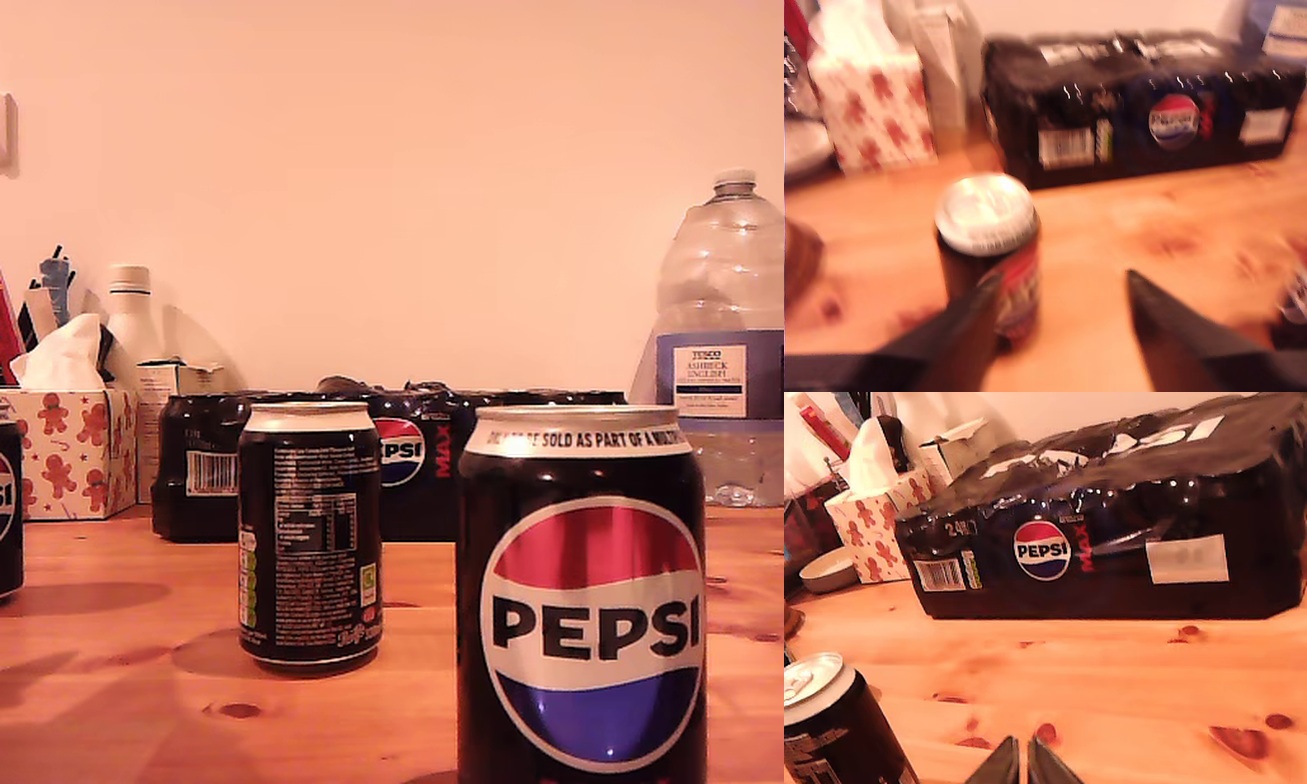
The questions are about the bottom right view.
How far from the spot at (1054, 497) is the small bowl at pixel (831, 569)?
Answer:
54 centimeters
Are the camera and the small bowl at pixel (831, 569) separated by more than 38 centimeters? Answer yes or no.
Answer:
yes
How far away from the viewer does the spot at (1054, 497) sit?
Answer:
50 centimeters
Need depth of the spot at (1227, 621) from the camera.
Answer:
47 centimeters
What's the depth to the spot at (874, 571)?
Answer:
81 centimeters
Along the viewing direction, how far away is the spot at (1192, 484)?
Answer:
44 centimeters
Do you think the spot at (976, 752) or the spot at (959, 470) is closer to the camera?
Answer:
the spot at (976, 752)
